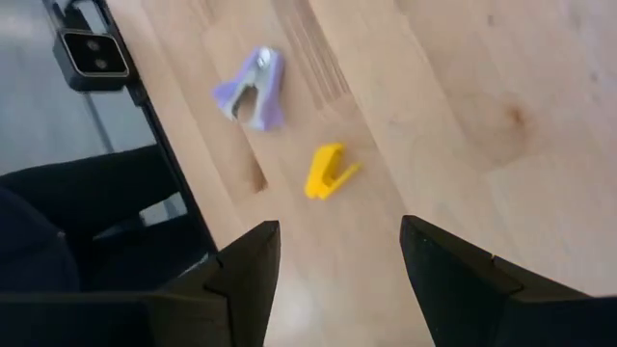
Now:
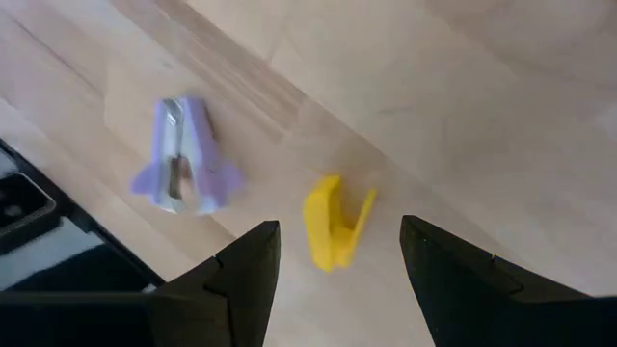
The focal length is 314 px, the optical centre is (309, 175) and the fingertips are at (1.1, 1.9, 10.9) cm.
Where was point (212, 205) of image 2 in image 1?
[261, 127]
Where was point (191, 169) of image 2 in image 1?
[257, 99]
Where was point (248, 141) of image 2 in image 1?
[300, 99]
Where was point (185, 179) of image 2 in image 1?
[248, 103]
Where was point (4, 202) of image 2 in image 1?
[96, 53]
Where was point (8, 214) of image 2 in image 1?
[96, 64]
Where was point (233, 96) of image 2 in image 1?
[306, 68]
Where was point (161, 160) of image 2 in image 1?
[239, 84]
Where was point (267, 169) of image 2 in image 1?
[303, 122]
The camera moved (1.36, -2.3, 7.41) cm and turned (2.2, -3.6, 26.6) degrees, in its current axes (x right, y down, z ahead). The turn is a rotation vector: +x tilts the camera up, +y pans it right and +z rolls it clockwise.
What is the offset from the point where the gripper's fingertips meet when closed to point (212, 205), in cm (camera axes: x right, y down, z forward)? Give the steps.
Same point in image 1: (261, 127)
Lens distortion: small
Corrected for the turn = (261, 127) rotated by (-2.2, 3.6, -26.6) degrees = (267, 161)
Parallax in x = 267 − 212 = 55 px
Pixels from centre = 267 − 309 = -42 px
Depth = (focal length × move right − pixels from centre × move ahead) ÷ parallax = (314 × 1.36 − (-42) × 7.41) ÷ 55 = (427.04 − (-311.22)) ÷ 55 = 738.26 ÷ 55 = 13.4 cm
Right of the camera = (x − centre x) × depth ÷ focal length = (212 − 309) × 13.4 ÷ 314 = -4.1 cm
Down from the camera = (y − centre y) × depth ÷ focal length = (205 − 175) × 13.4 ÷ 314 = 1.3 cm
From the fingertips = (right, down, depth) − fingertips = (-4.1, 1.3, 13.4) − (1.1, 1.9, 10.9) = (-5.2, -0.6, 2.5) cm
Between the fingers? no
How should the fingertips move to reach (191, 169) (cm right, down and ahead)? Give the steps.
Same point in image 1: (257, 99)
Lens distortion: small
Corrected for the turn = (257, 99) rotated by (-2.2, 3.6, -26.6) degrees = (252, 138)
Parallax in x = 252 − 191 = 61 px
Pixels from centre = 252 − 309 = -57 px
Depth = (focal length × move right − pixels from centre × move ahead) ÷ parallax = (314 × 1.36 − (-57) × 7.41) ÷ 61 = (427.04 − (-422.37)) ÷ 61 = 849.41 ÷ 61 = 13.9 cm
Right of the camera = (x − centre x) × depth ÷ focal length = (191 − 309) × 13.9 ÷ 314 = -5.2 cm
Down from the camera = (y − centre y) × depth ÷ focal length = (169 − 175) × 13.9 ÷ 314 = -0.3 cm
From the fingertips = (right, down, depth) − fingertips = (-5.2, -0.3, 13.9) − (1.1, 1.9, 10.9) = (-6.3, -2.2, 3.0) cm
Between the fingers? no
